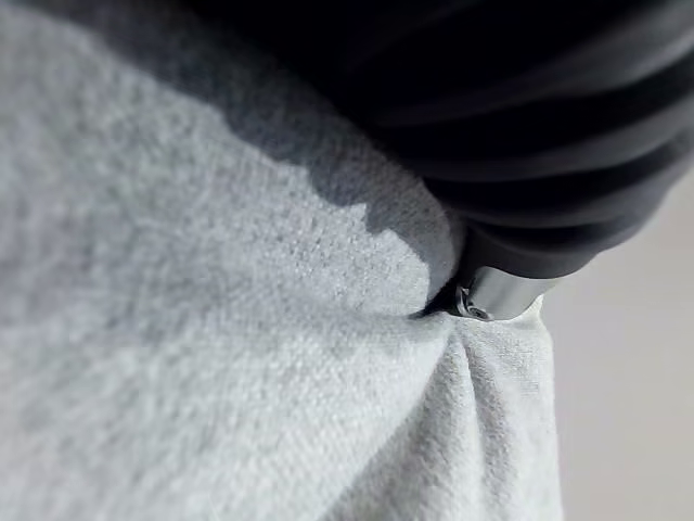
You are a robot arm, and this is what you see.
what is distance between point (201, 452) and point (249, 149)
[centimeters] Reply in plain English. From point (201, 452) to point (249, 149) it is 6.4 cm.
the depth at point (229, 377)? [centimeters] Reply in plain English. The distance between the lens and point (229, 377) is 7.4 cm.
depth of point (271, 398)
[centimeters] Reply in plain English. From where the picture was taken, point (271, 398) is about 8.0 cm away.
